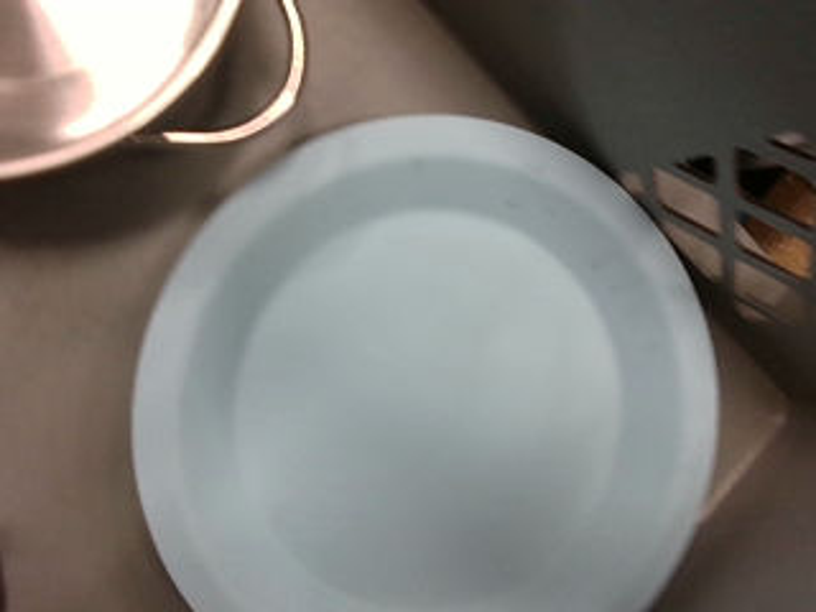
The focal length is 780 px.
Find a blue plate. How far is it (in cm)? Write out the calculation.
Pixel: (409, 371)
Endpoints: (141, 364), (712, 364)
Span in the image = 712 − 141 = 571 px
Physical span ≈ 16.1 cm
Distance from the camera = focal length × physical span ÷ span in the image = 780 × 16.1 ÷ 571 = 22.0 cm
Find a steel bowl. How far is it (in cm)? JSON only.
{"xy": [103, 72], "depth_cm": 20.3}
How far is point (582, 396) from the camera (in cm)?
23.6
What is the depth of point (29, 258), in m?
0.204
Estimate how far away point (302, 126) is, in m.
0.217
